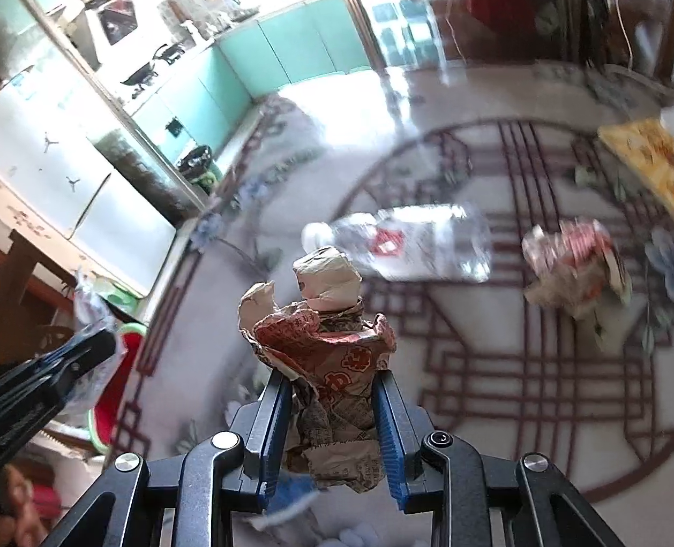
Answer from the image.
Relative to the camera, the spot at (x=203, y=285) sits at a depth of 0.383 meters.
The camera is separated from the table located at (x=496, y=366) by 0.219 meters.
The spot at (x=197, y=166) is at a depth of 1.805 meters.
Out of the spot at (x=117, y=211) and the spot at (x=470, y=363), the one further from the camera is the spot at (x=117, y=211).
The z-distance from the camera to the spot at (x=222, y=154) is 2.289 meters.
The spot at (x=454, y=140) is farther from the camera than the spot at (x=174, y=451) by 0.097 meters.
